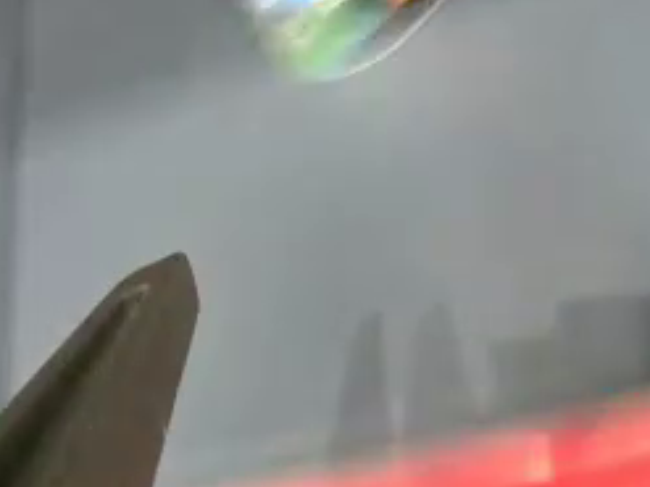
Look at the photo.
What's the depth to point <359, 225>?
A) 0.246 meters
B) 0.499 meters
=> A)
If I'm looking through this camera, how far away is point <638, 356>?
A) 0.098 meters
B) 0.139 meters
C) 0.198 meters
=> C)
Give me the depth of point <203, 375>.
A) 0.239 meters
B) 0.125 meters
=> A)
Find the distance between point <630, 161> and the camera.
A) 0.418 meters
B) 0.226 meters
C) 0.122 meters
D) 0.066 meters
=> B)
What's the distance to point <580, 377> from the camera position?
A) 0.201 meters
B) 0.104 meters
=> A)
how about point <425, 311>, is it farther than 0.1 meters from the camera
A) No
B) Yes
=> B)
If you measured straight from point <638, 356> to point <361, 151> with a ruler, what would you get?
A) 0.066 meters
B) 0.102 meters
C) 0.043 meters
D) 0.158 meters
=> B)
